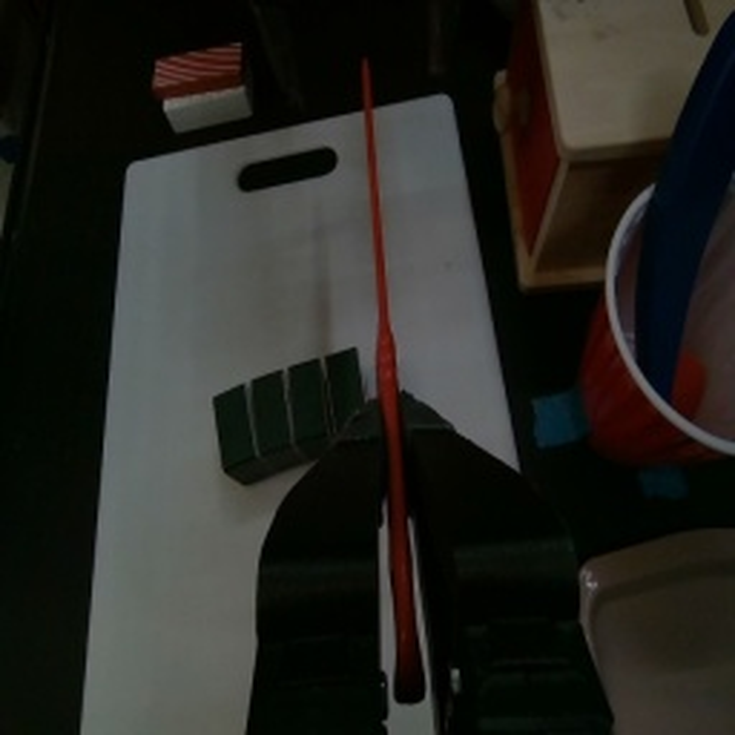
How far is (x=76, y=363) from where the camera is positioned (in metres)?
0.333

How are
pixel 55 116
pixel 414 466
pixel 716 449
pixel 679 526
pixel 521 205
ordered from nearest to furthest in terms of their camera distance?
pixel 414 466
pixel 716 449
pixel 679 526
pixel 521 205
pixel 55 116

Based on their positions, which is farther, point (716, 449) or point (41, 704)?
point (41, 704)

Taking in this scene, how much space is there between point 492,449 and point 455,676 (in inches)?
8.13

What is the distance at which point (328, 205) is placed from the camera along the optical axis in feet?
1.156

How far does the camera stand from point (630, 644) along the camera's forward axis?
0.244 m

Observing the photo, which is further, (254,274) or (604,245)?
(254,274)

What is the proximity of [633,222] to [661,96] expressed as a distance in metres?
0.057

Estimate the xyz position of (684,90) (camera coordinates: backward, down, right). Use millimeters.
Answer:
(-216, -101, 153)

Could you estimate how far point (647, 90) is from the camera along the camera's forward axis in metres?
0.218

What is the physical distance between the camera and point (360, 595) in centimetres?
7.1

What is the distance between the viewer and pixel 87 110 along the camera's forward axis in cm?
41.3

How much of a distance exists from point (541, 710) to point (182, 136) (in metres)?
0.423

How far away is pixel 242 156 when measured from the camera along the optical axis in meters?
0.376

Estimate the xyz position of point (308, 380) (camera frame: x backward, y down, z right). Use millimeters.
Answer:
(-270, 5, -37)

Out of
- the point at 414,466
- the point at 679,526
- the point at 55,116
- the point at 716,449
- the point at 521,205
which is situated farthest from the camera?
the point at 55,116

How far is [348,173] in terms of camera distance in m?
0.359

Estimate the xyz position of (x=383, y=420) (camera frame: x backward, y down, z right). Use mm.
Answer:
(-121, 10, 3)

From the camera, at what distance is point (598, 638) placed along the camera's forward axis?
0.810 ft

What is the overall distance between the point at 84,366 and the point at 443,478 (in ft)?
1.088

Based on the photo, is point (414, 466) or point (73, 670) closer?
point (414, 466)

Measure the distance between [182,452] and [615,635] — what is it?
278 millimetres

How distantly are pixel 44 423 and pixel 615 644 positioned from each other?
15.27 inches
